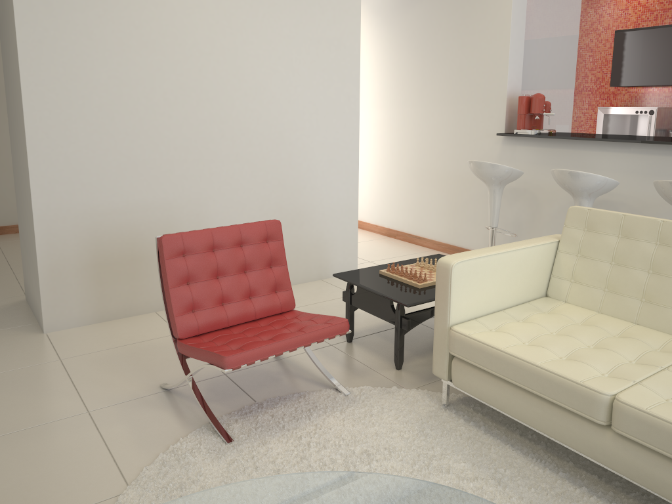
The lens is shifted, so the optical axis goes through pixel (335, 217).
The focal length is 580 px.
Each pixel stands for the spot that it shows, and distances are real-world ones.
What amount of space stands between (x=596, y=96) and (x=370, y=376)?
19.8 feet

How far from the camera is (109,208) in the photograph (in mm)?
3800

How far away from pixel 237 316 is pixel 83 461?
0.93m

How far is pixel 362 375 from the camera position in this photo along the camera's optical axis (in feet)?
10.3

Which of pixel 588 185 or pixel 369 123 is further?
pixel 369 123

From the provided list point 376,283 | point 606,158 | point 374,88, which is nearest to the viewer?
point 376,283

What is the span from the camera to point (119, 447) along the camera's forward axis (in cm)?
247

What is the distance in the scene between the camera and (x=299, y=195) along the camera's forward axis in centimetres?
462

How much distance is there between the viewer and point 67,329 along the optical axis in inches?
148

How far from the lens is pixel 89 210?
3729mm

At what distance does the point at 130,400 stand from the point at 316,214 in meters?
2.27

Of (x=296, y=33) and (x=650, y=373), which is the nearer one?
(x=650, y=373)

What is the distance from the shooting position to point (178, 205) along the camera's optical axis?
4.06 metres

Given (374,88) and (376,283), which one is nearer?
(376,283)

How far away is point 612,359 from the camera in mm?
2314

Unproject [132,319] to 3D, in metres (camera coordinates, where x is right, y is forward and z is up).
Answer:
(-1.39, 3.95, -0.69)

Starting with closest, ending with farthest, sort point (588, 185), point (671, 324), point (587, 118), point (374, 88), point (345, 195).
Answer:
1. point (671, 324)
2. point (588, 185)
3. point (345, 195)
4. point (374, 88)
5. point (587, 118)

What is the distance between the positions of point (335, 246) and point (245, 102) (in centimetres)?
144

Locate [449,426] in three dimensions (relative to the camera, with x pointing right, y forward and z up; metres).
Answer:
(0.51, 2.62, -0.94)

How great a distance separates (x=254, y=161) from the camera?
4347 mm

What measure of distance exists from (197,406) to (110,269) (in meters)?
1.46

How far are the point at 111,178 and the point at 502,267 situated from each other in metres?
2.51

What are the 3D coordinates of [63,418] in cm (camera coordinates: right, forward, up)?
(-126, 269, -93)
